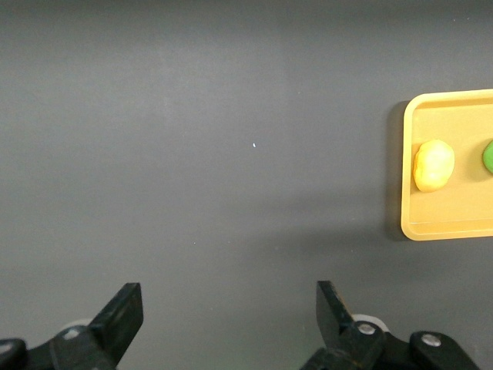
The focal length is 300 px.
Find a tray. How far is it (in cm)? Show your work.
Pixel: (456, 211)
Endpoints: (447, 92), (447, 238)
Span in pixels = 238 - 92 = 146 px
Physical span ≈ 25.9 cm
Distance from the camera = focal length · physical span / span in pixels = 300 · 25.9 / 146 = 53.2 cm
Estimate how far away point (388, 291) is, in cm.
58.5
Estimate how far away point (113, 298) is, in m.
0.13
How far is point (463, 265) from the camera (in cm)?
57.6
